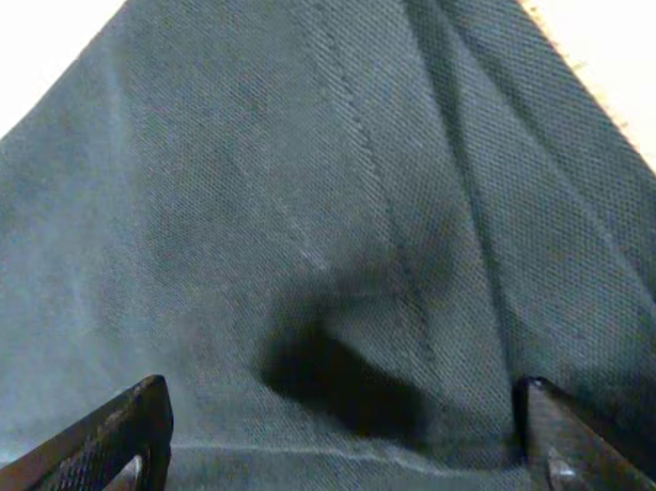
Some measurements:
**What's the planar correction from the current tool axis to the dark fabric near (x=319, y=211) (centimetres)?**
left: 0.8 centimetres, up: 3.1 centimetres

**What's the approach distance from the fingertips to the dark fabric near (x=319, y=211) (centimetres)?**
2.4 centimetres

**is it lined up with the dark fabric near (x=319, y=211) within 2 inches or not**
yep

